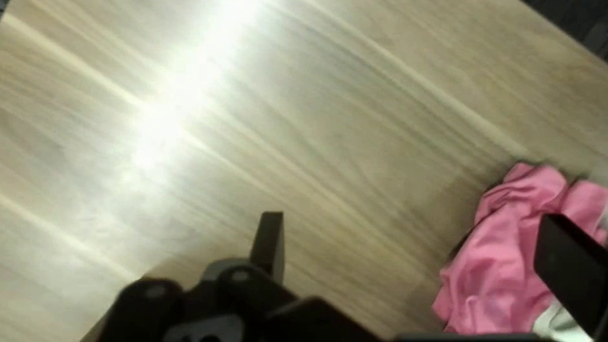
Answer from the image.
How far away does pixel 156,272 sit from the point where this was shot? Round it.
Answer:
It's roughly 0.51 m from the lens.
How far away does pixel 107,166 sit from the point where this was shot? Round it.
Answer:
It's roughly 0.49 m from the lens.
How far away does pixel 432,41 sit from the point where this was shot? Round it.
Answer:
It's roughly 0.45 m from the lens.
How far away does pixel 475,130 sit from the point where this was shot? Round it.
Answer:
It's roughly 0.46 m from the lens.
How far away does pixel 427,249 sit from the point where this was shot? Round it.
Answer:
It's roughly 0.49 m from the lens.
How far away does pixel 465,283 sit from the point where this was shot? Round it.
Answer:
It's roughly 0.44 m from the lens.
